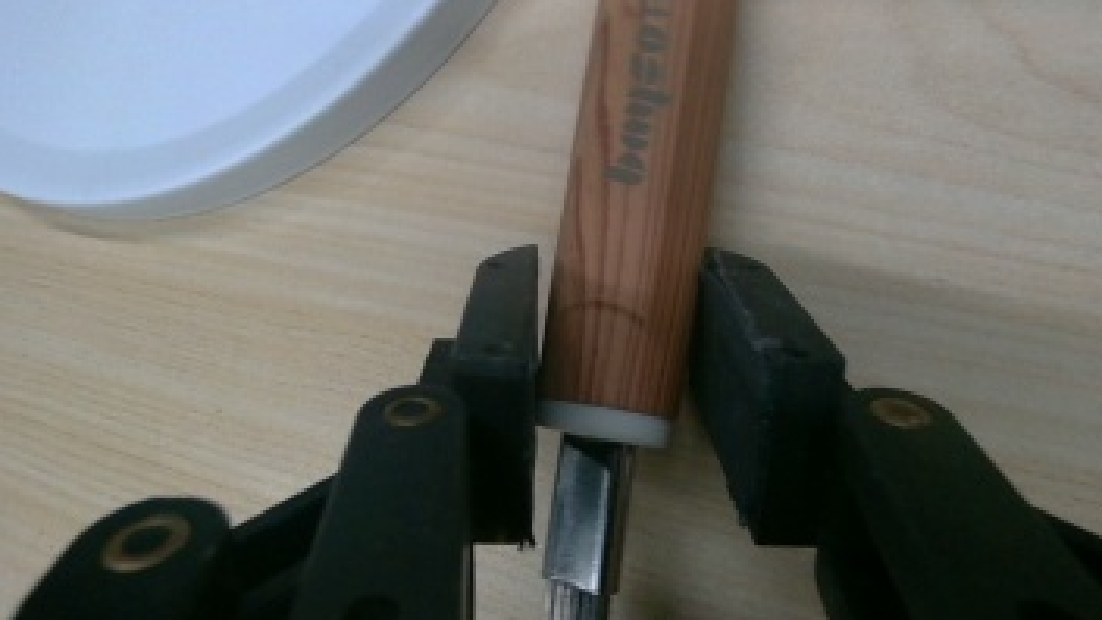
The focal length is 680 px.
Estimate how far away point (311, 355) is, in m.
0.13
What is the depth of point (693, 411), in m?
0.11
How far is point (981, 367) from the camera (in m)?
0.10
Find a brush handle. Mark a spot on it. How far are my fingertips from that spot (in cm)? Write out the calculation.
Where the fingertips would meet: pixel (613, 299), depth ≈ 11.2 cm
Brush handle: pixel (659, 54), depth ≈ 8.6 cm
Forward = object depth - fingertip depth = 8.6 - 11.2 = -2.6 cm
Right of the fingertips ≈ 0.4 cm
Down from the fingertips ≈ -3.2 cm
Straight-line distance = √(forward² + right² + down²) = √((-2.6)² + 0.4² + (-3.2)²) = 4.1 cm
